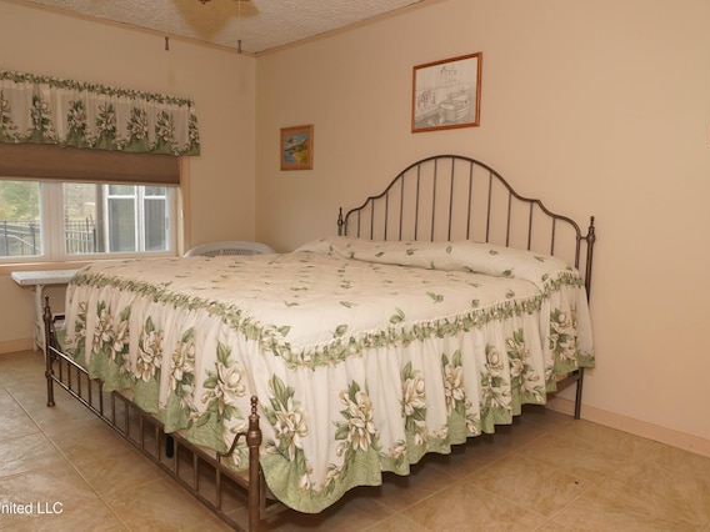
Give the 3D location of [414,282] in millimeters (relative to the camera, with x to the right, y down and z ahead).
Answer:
(254, 72, 2342)

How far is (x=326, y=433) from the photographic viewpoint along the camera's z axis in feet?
5.16

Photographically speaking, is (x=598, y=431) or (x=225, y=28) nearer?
(x=598, y=431)

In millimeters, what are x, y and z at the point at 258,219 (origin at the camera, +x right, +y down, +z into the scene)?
(-894, -433, 5051)

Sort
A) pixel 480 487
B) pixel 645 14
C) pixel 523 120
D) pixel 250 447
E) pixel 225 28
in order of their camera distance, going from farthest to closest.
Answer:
1. pixel 225 28
2. pixel 523 120
3. pixel 645 14
4. pixel 480 487
5. pixel 250 447

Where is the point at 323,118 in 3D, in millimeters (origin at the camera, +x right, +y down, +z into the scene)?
(-252, -1173, 4336)

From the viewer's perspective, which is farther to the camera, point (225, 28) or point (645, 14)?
point (225, 28)

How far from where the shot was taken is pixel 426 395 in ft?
6.33

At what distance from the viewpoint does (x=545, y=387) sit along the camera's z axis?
2451 mm

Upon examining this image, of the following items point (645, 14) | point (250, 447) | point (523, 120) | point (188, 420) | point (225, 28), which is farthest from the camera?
point (225, 28)

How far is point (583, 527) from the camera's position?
6.34ft

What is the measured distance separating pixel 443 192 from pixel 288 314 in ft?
6.86

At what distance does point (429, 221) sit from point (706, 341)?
5.52 feet

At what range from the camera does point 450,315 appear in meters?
2.06

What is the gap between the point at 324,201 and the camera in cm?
439

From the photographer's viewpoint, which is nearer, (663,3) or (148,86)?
(663,3)

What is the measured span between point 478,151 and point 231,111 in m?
2.46

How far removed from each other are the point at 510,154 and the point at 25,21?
3330 mm

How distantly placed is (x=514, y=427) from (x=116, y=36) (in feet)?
12.7

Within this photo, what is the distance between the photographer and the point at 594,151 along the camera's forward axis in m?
2.81

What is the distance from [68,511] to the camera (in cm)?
197

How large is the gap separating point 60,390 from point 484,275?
250 cm

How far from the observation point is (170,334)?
1.96 m
